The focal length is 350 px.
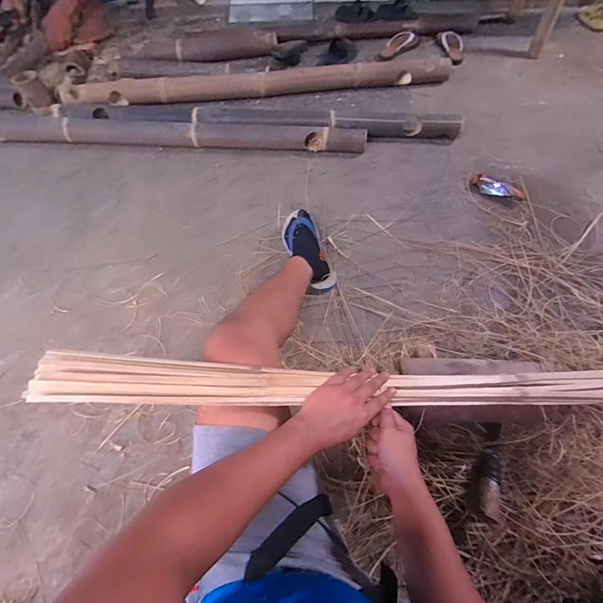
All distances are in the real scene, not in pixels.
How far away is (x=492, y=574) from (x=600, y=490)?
0.290 m

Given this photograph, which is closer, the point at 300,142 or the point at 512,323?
the point at 512,323

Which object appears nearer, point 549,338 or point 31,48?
point 549,338

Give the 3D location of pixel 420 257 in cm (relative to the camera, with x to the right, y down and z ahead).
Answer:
(36.4, -12.9, 104.3)

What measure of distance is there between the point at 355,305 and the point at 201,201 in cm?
60.3

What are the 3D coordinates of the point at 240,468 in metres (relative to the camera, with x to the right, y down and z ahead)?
(-0.069, 0.193, 0.394)

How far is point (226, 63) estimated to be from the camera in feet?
4.857

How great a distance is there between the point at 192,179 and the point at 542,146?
120.4 centimetres

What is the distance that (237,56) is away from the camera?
4.898ft

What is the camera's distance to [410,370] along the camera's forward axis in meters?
0.726

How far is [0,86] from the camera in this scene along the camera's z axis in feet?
4.824

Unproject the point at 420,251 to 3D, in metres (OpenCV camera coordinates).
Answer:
(0.369, -0.151, 1.058)

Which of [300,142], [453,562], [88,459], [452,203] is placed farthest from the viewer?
[300,142]

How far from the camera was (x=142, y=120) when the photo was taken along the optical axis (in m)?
1.267

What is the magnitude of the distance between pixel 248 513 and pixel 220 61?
1656 mm

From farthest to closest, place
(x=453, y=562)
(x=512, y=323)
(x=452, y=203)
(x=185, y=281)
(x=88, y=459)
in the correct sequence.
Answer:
1. (x=452, y=203)
2. (x=185, y=281)
3. (x=512, y=323)
4. (x=88, y=459)
5. (x=453, y=562)

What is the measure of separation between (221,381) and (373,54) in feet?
5.383

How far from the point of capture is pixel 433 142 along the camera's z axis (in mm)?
1283

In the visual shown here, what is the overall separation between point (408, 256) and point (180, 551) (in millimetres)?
936

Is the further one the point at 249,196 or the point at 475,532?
the point at 249,196

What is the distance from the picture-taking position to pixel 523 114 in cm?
125.4

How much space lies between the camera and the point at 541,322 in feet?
2.965

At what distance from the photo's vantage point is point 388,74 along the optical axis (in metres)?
1.432
